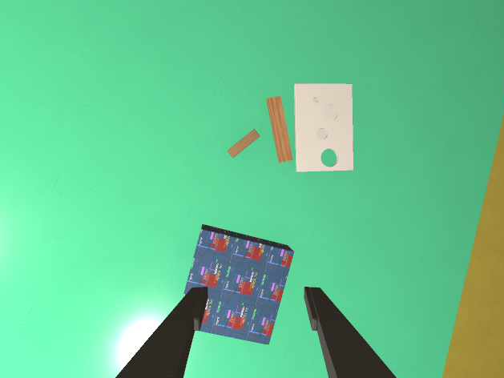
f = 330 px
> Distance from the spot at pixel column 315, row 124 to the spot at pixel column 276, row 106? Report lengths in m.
0.07
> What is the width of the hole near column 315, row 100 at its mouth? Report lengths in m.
0.01
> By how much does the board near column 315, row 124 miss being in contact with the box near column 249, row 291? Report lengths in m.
0.12
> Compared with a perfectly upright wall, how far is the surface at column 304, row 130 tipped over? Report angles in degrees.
90
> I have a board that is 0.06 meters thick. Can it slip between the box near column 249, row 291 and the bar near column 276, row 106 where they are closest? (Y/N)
Y
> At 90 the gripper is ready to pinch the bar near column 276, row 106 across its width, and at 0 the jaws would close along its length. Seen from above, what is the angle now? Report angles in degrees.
79
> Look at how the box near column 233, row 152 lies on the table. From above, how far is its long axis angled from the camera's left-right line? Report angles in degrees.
39
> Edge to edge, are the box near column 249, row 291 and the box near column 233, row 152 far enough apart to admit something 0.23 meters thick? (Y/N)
N
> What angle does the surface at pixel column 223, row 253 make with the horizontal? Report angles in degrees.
0
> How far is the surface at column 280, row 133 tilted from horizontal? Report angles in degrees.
0
